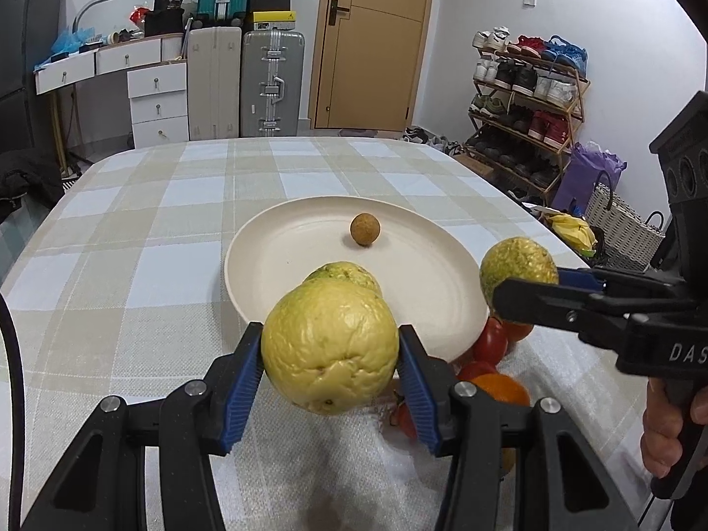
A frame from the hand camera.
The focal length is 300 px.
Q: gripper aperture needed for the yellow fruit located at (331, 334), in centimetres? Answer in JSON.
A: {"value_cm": 5.0}
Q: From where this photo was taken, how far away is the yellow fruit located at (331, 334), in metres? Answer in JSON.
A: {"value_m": 0.097}
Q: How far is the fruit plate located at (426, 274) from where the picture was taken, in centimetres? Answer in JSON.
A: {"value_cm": 26.8}
